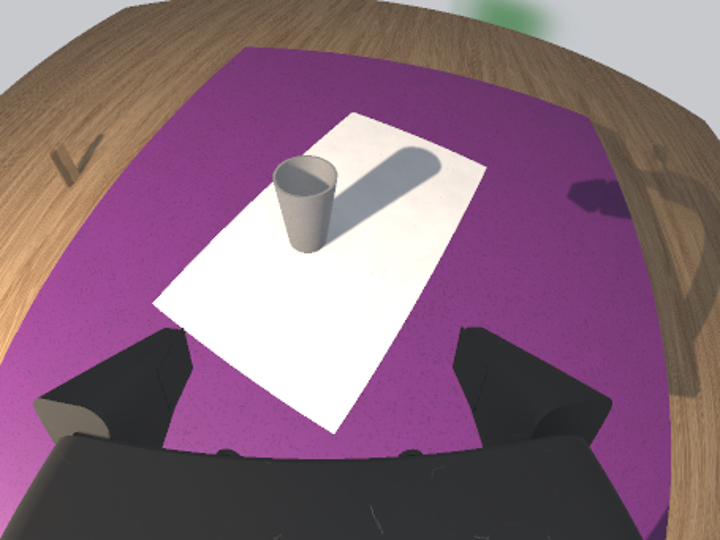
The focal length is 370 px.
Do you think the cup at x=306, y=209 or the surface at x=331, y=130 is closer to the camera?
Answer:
The cup at x=306, y=209
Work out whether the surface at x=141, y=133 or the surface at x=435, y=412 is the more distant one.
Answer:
The surface at x=141, y=133
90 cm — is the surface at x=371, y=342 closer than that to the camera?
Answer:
Yes
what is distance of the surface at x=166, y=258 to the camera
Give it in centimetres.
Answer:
44 cm
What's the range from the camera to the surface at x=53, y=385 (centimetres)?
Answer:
32 cm
